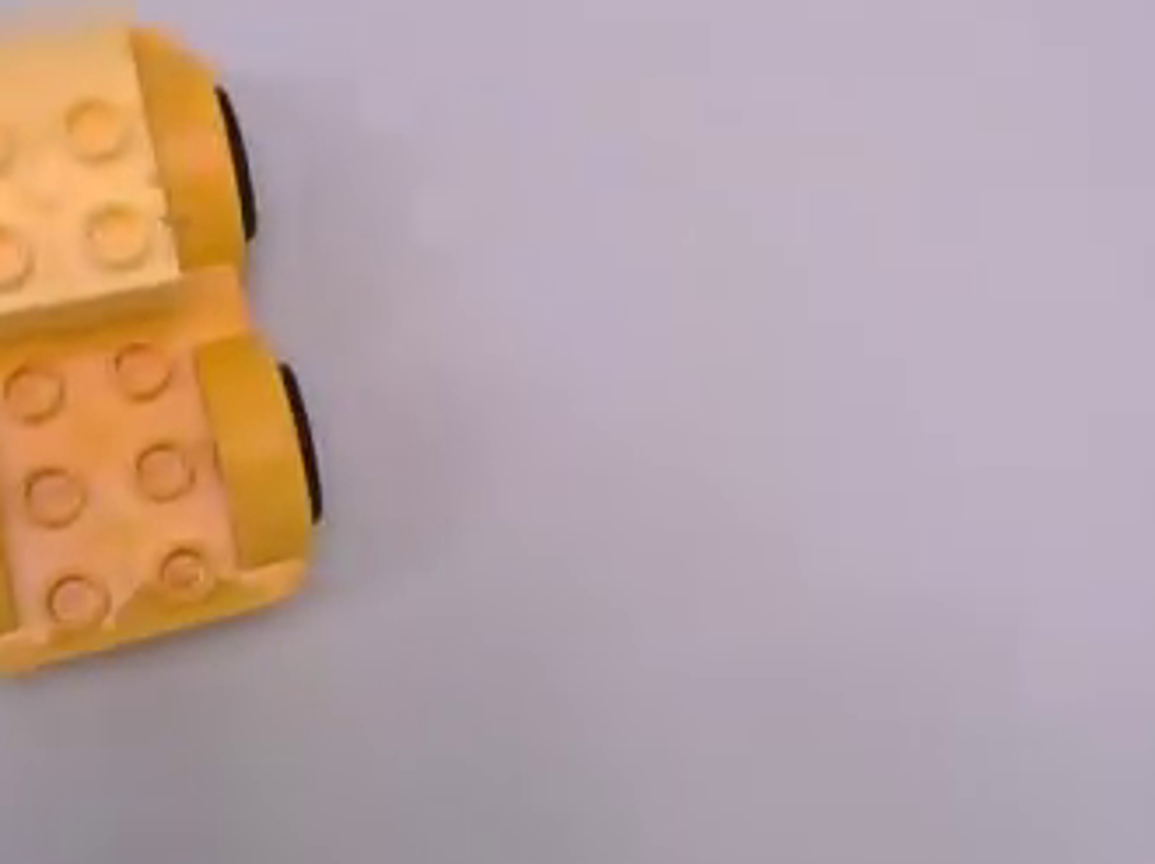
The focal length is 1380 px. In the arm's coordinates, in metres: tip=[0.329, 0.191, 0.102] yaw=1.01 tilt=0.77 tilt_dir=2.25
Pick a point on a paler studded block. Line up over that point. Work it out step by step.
Paler studded block: pixel (47, 176)
Going straight down, the gripper lands at: (346, 743)
Offset right in the picture ≈ -0.049 m
Offset up in the picture ≈ 0.079 m
Picture right, in the arm's axes = (cos(yaw), sin(yaw)) = (cos(1.01), sin(1.01)) = (0.532, 0.847)
Picture up, in the arm's axes = (-sin(yaw), cos(yaw)) = (-0.847, 0.532)
Move = offset right × picture right + offset up × picture up = -0.049 × (0.532, 0.847) + 0.079 × (-0.847, 0.532) = (-0.093, 0.001) m
Goal = tip + move = (0.329, 0.191) + (-0.093, 0.001) = (0.236, 0.192) m
Length of the move = √((-0.093)² + 0.001²) = 0.093 m
Lined up already (within 0.02 m)? 0.093 ≥ 0.02, so no
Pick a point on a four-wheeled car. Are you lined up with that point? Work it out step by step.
Four-wheeled car: pixel (61, 473)
Going straight down, the gripper lands at: (346, 743)
Offset right in the picture ≈ -0.046 m
Offset up in the picture ≈ 0.040 m
Picture right, in the arm's axes = (cos(yaw), sin(yaw)) = (cos(1.01), sin(1.01)) = (0.532, 0.847)
Picture up, in the arm's axes = (-sin(yaw), cos(yaw)) = (-0.847, 0.532)
Move = offset right × picture right + offset up × picture up = -0.046 × (0.532, 0.847) + 0.040 × (-0.847, 0.532) = (-0.058, -0.018) m
Goal = tip + move = (0.329, 0.191) + (-0.058, -0.018) = (0.271, 0.173) m
Length of the move = √((-0.058)² + (-0.018)²) = 0.061 m
Lined up (within 0.02 m)? 0.061 ≥ 0.02, so no
